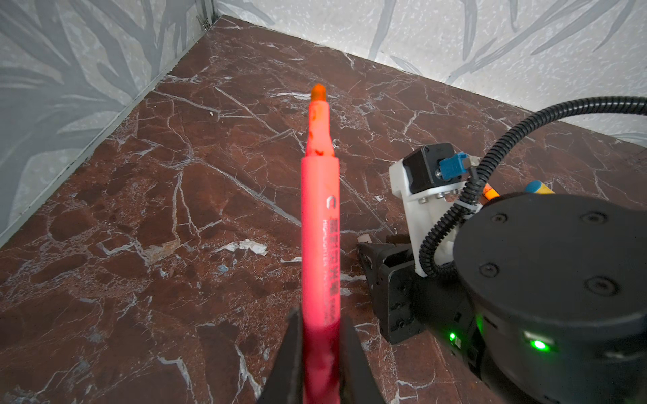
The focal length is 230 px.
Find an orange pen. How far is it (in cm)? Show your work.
Pixel: (320, 163)
Endpoints: (302, 244), (339, 244)
Size in pixels = 339 - 302 = 37 px
Real size ≈ 1.3 cm
Depth = focal length × real size / size in pixels = 230 × 1.3 / 37 = 8.1 cm
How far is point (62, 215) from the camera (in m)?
0.238
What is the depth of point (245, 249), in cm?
25.8
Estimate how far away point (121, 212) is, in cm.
25.1
